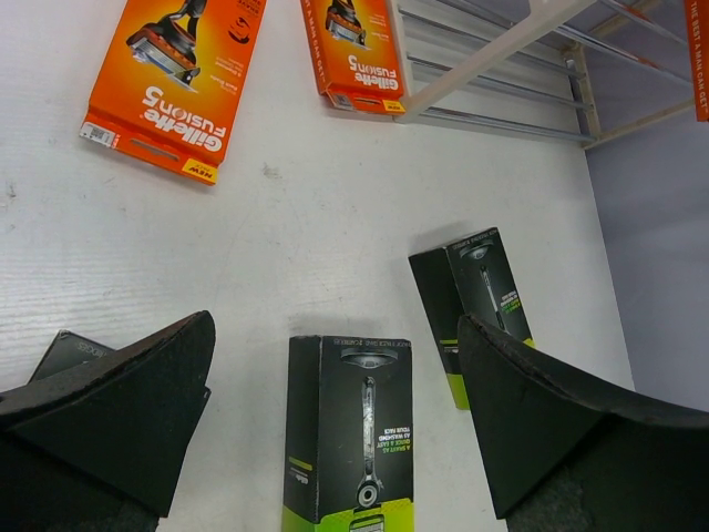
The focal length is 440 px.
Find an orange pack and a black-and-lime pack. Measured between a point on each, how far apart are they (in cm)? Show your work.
Orange pack: pixel (166, 94), depth ≈ 33.1 cm
Black-and-lime pack: pixel (348, 481), depth ≈ 33.5 cm
Gap in the image plane ≈ 32.8 cm
Depth gap = 33.5 - 33.1 = 0.4 cm
Total distance = sqrt(gap in the image plane^2 + depth gap^2) = sqrt(32.8^2 + 0.4^2) = 32.8 cm
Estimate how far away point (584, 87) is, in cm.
74.9
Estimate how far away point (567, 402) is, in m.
0.076
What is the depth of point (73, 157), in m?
0.310
